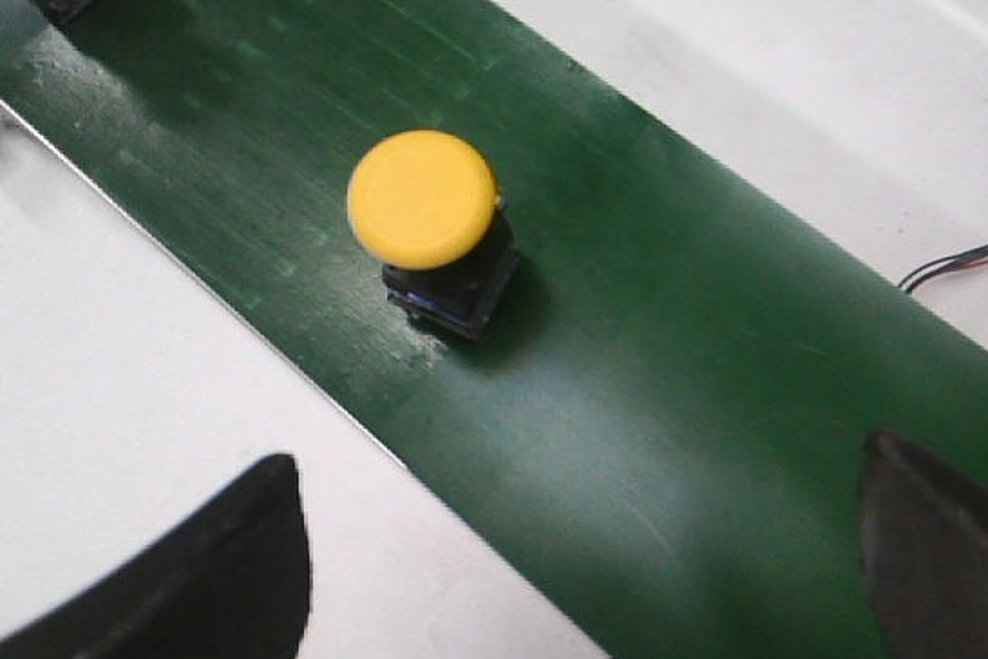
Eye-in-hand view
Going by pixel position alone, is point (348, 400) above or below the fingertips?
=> Above.
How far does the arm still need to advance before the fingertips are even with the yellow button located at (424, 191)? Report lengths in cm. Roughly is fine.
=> 12 cm.
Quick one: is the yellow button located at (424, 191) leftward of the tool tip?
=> Yes.
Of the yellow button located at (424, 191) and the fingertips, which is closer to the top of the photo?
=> The yellow button located at (424, 191).
